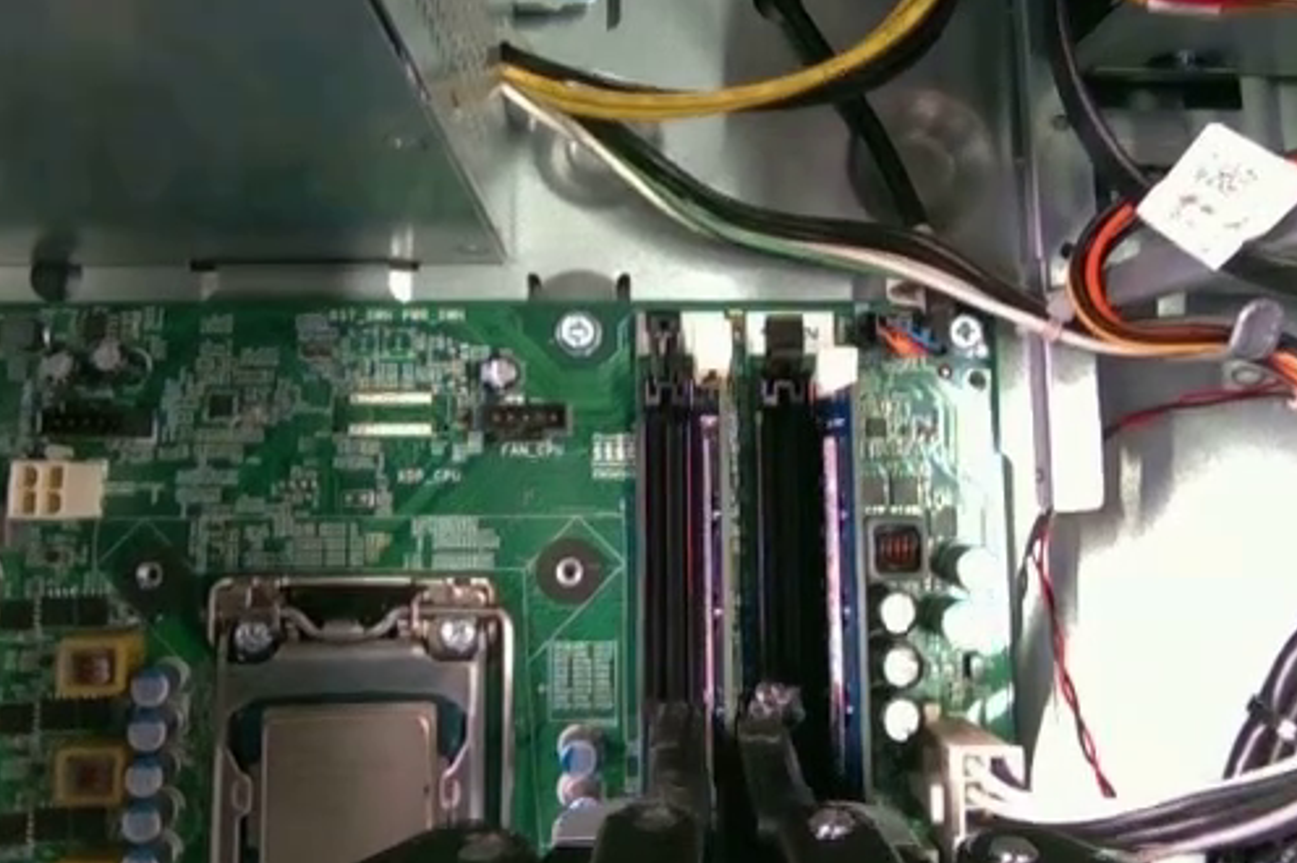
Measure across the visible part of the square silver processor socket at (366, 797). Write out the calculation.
Physical size ≈ 3.1 cm
Opposite edges: (256, 804), (437, 793)
Size in pixels = √((437 - 256)² + (804 - 793)²) = 181 px
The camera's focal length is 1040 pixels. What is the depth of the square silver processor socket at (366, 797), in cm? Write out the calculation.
Depth = focal length · physical size / size in pixels = 1040 · 3.1 / 181 = 17.8 cm
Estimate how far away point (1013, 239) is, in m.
0.208
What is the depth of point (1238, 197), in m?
0.124
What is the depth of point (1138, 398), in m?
0.209
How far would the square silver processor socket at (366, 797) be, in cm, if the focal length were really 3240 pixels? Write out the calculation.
Depth = focal length · physical size / size in pixels = 3240 · 3.1 / 181 = 55.5 cm
